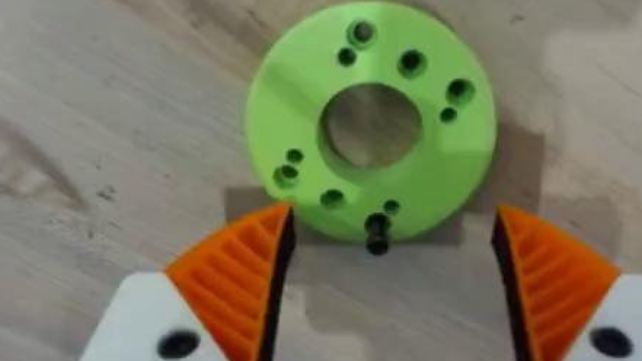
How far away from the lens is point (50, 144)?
0.733ft

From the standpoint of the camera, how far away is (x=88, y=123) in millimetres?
218

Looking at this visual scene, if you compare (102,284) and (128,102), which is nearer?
(128,102)

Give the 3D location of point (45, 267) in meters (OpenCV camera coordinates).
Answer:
(-0.118, 0.038, 0.245)

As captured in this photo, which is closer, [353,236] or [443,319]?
[353,236]

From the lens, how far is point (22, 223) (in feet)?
0.78

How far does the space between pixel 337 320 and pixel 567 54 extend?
0.15 metres

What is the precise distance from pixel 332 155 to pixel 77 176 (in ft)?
0.34

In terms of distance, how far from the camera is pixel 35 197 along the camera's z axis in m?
0.23

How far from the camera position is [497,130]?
199 millimetres

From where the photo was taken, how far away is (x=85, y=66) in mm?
210

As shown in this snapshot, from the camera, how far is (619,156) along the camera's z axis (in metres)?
0.20

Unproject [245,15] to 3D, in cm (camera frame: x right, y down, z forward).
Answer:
(-2.6, -5.9, 19.6)

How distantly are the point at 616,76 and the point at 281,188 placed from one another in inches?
5.10

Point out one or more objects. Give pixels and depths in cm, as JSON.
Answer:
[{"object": "small black screw", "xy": [376, 236], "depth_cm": 19.2}, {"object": "lime-green disc", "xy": [369, 123], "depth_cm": 20.3}]

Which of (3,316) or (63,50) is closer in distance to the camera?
(63,50)

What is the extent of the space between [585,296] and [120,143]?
0.581ft

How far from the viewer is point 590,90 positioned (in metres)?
0.19
